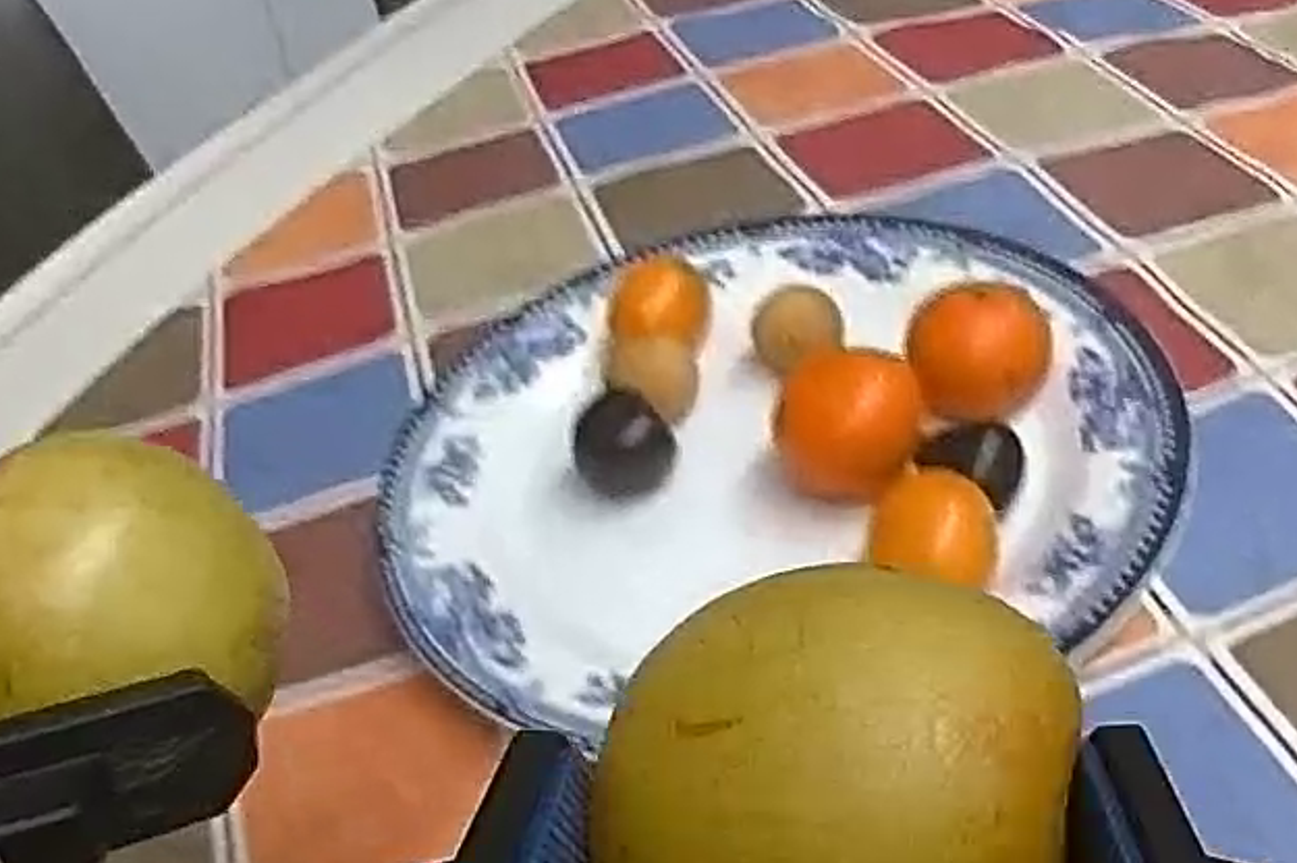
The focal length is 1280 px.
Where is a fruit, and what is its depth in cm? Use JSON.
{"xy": [835, 768], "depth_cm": 10.2}
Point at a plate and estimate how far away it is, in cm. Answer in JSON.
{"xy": [536, 592], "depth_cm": 31.5}
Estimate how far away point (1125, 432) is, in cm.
33.0
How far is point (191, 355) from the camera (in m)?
0.432
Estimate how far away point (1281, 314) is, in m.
0.383
